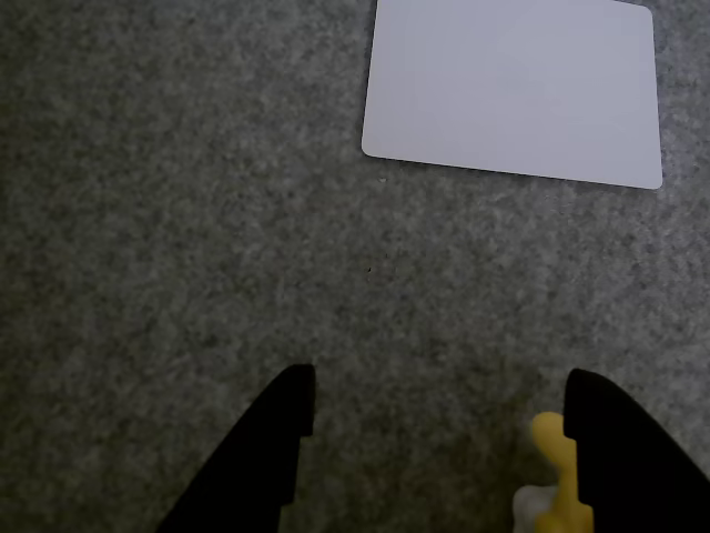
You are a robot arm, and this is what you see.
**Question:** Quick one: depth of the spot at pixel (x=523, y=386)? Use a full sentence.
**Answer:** The spot at pixel (x=523, y=386) is at a depth of 12.9 cm.

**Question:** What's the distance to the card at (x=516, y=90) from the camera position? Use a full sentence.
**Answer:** In this image, the depth of the card at (x=516, y=90) is roughly 13.0 cm.

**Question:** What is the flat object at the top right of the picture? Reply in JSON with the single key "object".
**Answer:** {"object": "blank white card"}

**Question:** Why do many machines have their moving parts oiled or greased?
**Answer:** Lubrication reduces friction and wear between the moving parts.

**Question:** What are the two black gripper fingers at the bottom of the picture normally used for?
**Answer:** They are used to grasp and hold objects.

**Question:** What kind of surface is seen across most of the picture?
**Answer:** A speckled grey surface

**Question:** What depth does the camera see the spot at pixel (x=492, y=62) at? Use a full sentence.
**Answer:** The distance from the camera to the spot at pixel (x=492, y=62) is 13.1 cm.

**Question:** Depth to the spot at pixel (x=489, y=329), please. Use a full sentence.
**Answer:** In camera coordinates, the spot at pixel (x=489, y=329) has a depth of 12.9 cm.

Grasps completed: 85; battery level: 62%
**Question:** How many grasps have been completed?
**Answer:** 85 grasps

